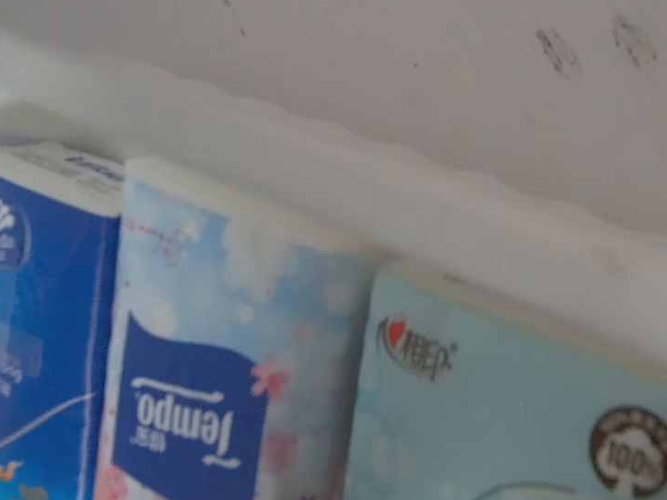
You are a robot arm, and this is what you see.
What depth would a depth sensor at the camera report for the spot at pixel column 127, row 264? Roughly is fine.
11 centimetres.
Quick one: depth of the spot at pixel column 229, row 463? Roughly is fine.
10 centimetres.
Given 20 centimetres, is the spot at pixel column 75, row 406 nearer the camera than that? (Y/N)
Y.
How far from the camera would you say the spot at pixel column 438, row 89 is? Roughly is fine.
12 centimetres.
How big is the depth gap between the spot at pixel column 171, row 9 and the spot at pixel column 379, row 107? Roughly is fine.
2 centimetres.
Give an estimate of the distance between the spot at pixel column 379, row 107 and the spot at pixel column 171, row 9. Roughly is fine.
6 centimetres.
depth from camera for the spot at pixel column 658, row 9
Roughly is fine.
9 centimetres.
